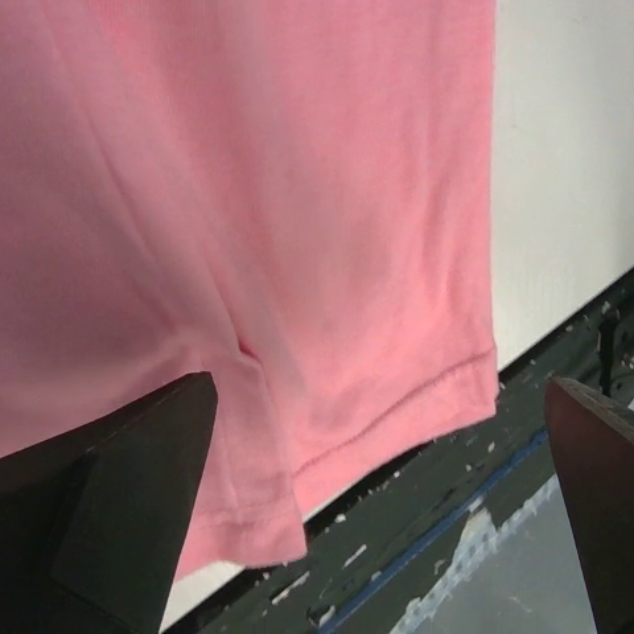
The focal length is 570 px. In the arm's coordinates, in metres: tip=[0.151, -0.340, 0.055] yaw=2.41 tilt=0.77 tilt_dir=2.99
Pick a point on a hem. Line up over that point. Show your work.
Hem: pixel (383, 410)
Spot straight below the gripper: (289, 326)
Error right in the image ≈ 0.038 m
Error up in the image ≈ -0.049 m
Image right, in the arm's axes = (cos(yaw), sin(yaw)) = (cos(2.41), sin(2.41)) = (-0.744, 0.668)
Image up, in the arm's axes = (-sin(yaw), cos(yaw)) = (-0.668, -0.744)
Move = error right × image right + error up × image up = 0.038 × (-0.744, 0.668) + (-0.049) × (-0.668, -0.744) = (0.004, 0.062) m
Goal = tip + move = (0.151, -0.340) + (0.004, 0.062) = (0.155, -0.278) m
Distance to move = √(0.004² + 0.062²) = 0.062 m
Lined up before moving (within 0.02 m)? 0.062 ≥ 0.02, so no
